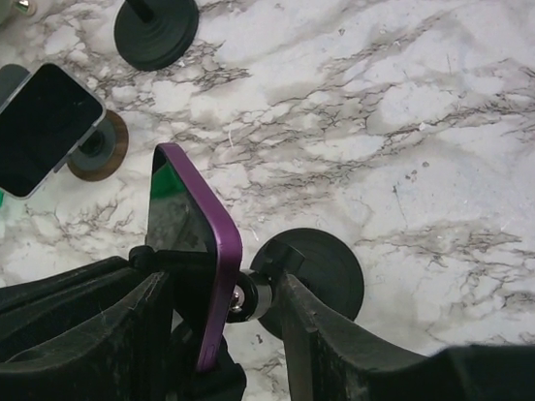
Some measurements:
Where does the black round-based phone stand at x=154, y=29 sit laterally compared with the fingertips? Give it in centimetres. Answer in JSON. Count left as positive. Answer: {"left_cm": 9.4}
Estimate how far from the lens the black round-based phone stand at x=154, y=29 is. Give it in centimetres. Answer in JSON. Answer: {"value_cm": 44.7}
